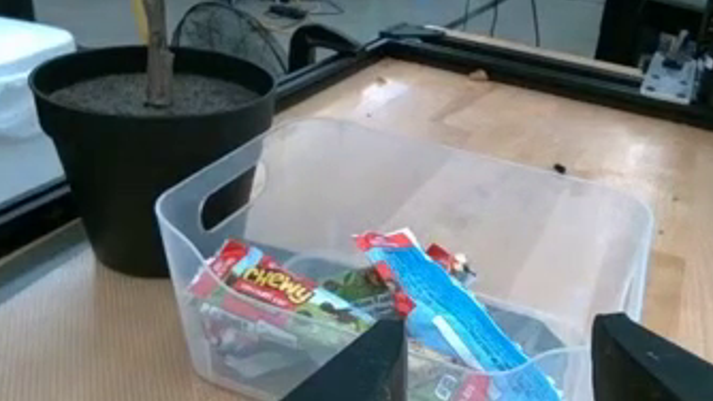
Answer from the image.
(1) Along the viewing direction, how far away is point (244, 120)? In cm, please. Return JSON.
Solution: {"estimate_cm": 34.5}
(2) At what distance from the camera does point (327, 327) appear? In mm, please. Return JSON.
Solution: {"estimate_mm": 263}
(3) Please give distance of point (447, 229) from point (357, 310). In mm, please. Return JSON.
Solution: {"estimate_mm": 109}
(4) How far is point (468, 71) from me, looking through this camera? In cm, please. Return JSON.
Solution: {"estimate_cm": 74.7}
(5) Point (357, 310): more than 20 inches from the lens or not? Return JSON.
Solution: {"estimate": false}
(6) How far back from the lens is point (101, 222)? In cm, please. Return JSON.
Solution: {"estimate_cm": 36.6}
